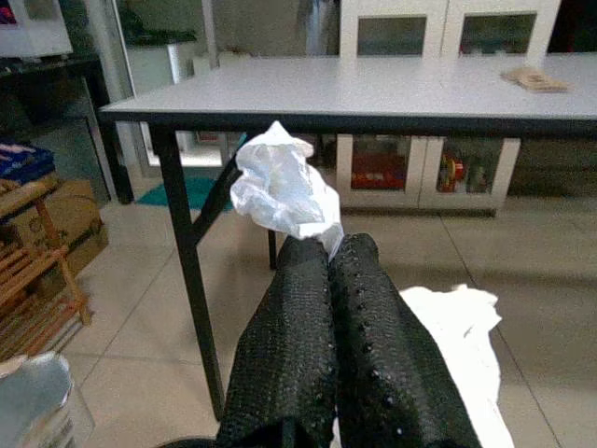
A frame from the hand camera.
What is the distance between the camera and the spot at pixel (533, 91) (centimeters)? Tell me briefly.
The spot at pixel (533, 91) sits 56.2 cm from the camera.
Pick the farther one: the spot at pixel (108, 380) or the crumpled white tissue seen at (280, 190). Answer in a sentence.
Depth comparison of the spot at pixel (108, 380) and the crumpled white tissue seen at (280, 190): the farther is the spot at pixel (108, 380).
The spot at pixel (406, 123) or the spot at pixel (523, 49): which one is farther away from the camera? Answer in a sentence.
From the camera's viewpoint, the farther of the spot at pixel (406, 123) and the spot at pixel (523, 49) is the spot at pixel (523, 49).
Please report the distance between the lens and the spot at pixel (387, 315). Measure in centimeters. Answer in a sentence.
From the lens, the spot at pixel (387, 315) is about 6.4 cm away.
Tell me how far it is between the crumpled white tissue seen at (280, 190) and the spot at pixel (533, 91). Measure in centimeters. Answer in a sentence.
Measured point to point, the crumpled white tissue seen at (280, 190) and the spot at pixel (533, 91) are 61.7 cm apart.
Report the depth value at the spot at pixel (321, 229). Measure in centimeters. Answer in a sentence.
Along the camera's viewing axis, the spot at pixel (321, 229) is 8.7 cm out.
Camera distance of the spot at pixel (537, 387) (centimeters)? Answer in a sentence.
Measured from the camera, the spot at pixel (537, 387) is 89.0 cm away.
